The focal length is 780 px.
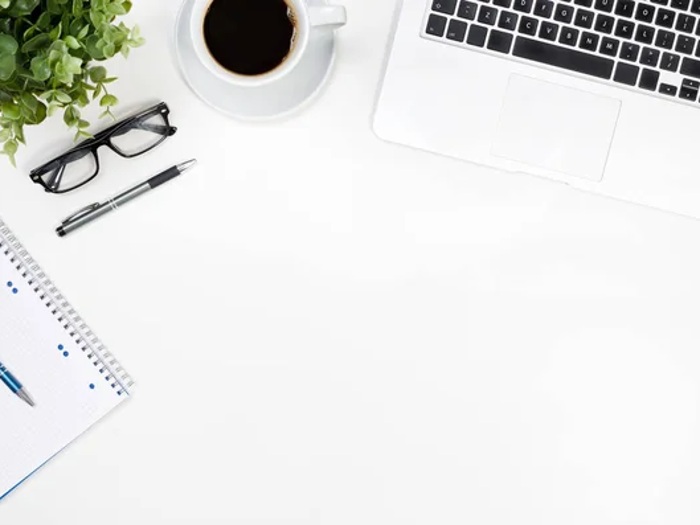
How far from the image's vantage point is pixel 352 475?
0.99 meters

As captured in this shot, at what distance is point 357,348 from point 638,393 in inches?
14.1

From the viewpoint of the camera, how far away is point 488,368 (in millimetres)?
982

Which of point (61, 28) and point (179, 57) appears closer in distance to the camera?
point (61, 28)

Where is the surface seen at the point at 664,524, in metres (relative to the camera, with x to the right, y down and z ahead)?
(0.40, 0.34, 1.01)

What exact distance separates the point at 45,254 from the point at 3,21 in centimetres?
33

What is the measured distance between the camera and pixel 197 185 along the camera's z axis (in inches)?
37.3

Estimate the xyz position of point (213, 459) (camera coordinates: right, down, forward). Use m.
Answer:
(-0.17, 0.25, 0.99)

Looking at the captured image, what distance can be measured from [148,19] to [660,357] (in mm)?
749

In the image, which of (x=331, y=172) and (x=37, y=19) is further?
(x=331, y=172)

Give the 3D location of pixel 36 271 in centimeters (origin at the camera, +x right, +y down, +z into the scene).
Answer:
(-38, 1, 95)

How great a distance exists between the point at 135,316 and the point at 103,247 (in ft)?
0.31

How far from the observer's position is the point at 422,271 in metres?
0.97

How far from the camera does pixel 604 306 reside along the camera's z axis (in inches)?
38.4

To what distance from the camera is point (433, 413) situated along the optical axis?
986 millimetres

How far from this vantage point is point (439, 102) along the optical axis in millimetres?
907

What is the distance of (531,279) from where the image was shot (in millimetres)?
968

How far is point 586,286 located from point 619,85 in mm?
244

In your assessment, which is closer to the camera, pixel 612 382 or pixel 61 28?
pixel 61 28

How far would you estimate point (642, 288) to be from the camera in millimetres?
972

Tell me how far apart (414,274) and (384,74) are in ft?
0.80
